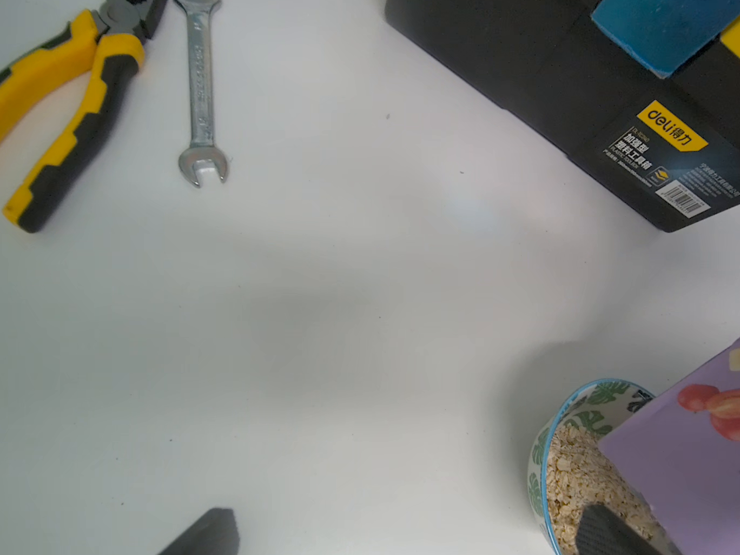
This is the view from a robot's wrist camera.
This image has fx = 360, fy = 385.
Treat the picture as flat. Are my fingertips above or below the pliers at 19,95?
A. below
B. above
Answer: A. below
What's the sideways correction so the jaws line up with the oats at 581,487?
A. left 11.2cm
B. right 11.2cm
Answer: B. right 11.2cm
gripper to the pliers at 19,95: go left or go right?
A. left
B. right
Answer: A. left
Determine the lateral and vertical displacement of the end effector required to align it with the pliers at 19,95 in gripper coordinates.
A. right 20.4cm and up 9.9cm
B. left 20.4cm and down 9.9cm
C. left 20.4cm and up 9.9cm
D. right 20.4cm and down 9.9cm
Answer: C. left 20.4cm and up 9.9cm
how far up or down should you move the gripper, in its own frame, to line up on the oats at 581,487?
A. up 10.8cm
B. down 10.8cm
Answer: B. down 10.8cm
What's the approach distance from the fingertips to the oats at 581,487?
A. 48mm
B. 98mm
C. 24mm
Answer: B. 98mm
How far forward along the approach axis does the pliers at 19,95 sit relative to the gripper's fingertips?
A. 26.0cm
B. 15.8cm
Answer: B. 15.8cm
